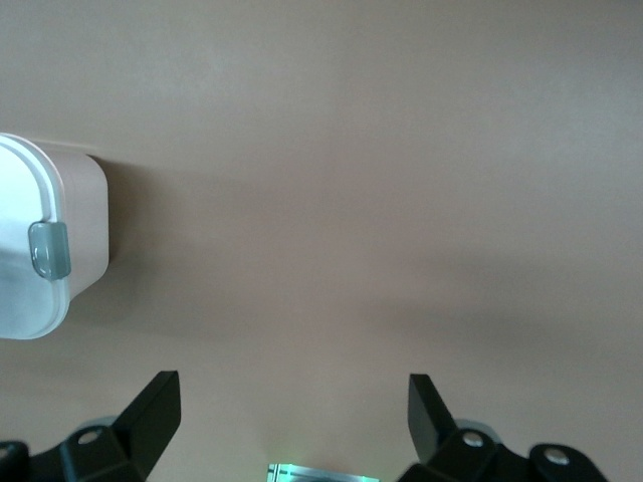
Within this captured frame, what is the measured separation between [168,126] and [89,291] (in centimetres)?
28.9

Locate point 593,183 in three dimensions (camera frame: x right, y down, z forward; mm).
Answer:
(372, -82, 533)

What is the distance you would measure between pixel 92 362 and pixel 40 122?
0.378 m

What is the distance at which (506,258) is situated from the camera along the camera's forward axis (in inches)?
22.19

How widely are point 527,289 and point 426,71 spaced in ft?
1.134

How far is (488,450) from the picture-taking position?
0.101 m

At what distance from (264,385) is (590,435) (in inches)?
21.18

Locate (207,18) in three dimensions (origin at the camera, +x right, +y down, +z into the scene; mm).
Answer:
(-152, -291, 501)

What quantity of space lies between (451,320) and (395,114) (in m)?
0.315

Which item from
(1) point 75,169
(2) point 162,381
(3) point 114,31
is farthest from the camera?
(3) point 114,31

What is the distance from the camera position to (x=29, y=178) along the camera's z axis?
0.407 metres

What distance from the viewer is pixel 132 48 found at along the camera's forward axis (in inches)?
20.22

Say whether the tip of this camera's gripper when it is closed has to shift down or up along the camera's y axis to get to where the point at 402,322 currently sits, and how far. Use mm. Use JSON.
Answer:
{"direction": "down", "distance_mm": 63}

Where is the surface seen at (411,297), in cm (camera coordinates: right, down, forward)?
(13.1, 8.3, 58.5)

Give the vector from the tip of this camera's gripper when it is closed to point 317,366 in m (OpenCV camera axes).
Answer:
(0.001, 0.137, 0.455)

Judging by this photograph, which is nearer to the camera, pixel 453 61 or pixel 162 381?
pixel 162 381

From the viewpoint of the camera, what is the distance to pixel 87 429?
12.5cm

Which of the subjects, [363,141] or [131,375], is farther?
[131,375]

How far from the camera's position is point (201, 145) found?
54.1 cm

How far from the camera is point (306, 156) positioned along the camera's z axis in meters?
0.539

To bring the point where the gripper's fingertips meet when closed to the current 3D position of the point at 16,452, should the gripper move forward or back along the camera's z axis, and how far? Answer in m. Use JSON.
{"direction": "back", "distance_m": 0.024}

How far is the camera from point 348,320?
598mm

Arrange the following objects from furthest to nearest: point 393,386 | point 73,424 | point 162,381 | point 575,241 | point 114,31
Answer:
1. point 73,424
2. point 393,386
3. point 575,241
4. point 114,31
5. point 162,381

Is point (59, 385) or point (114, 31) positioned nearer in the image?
point (114, 31)

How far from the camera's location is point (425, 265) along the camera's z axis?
0.571m

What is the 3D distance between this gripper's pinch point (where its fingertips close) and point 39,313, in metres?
0.417

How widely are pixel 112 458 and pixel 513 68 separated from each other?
0.576 metres
